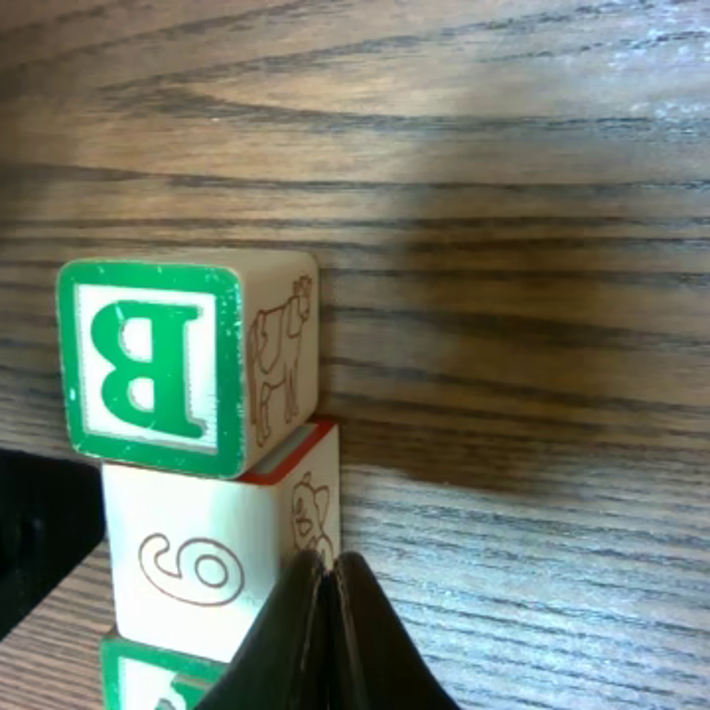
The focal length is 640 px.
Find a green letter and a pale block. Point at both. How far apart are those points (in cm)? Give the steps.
Green letter: pixel (162, 367), depth: about 8.9 cm
Pale block: pixel (188, 324), depth: about 8.6 cm
Gap across the image: about 0.7 cm
Depth gap = 8.9 - 8.6 = 0.3 cm
Total distance = sqrt(gap across the image^2 + depth gap^2) = sqrt(0.7^2 + 0.3^2) = 0.8 cm
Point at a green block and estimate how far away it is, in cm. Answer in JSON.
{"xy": [158, 679], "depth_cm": 10.1}
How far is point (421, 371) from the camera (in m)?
0.109
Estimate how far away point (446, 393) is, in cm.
10.8
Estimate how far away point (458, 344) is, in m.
0.106
